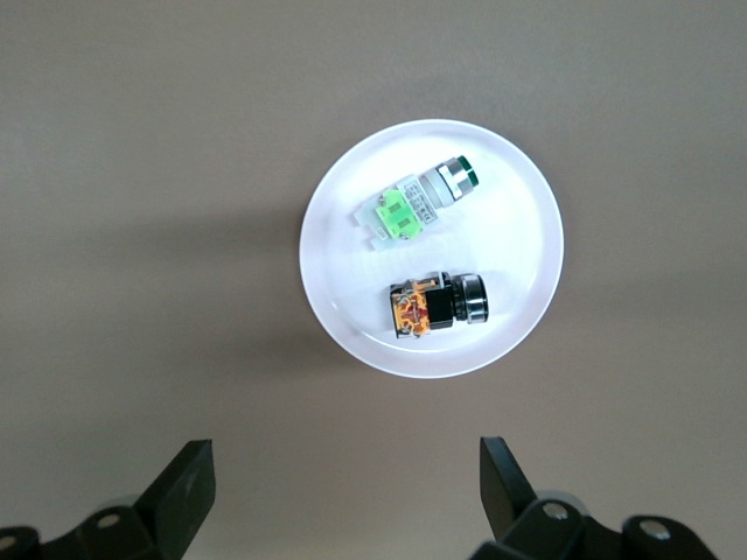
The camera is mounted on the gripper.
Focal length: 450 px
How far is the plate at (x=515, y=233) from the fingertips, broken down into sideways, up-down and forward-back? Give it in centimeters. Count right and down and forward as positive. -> [11.3, -7.5, 17.2]
